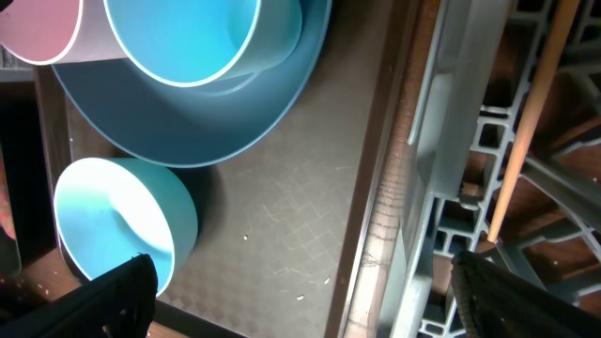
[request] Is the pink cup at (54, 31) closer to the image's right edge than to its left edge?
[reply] no
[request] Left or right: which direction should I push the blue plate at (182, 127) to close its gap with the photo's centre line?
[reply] right
